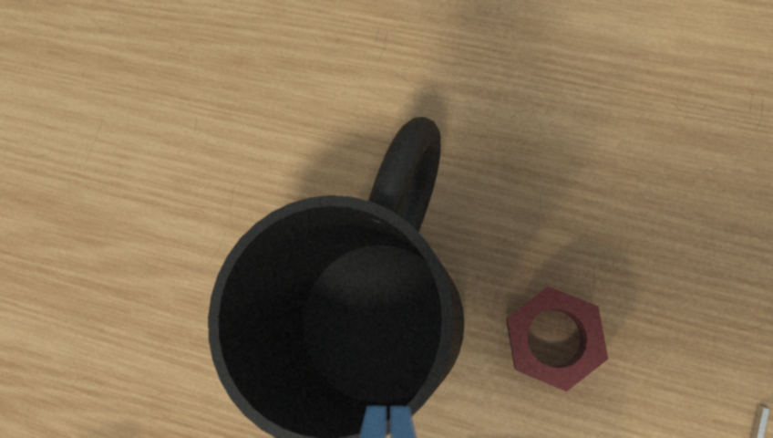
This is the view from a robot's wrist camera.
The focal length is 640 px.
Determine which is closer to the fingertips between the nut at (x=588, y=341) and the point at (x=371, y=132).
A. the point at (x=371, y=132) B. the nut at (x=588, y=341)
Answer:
B
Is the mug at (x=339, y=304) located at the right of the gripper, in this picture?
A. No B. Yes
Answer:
A
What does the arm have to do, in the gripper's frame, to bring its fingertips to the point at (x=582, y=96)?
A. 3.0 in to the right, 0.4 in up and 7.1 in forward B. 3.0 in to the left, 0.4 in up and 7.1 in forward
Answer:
A
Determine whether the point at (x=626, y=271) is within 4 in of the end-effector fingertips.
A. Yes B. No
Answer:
B
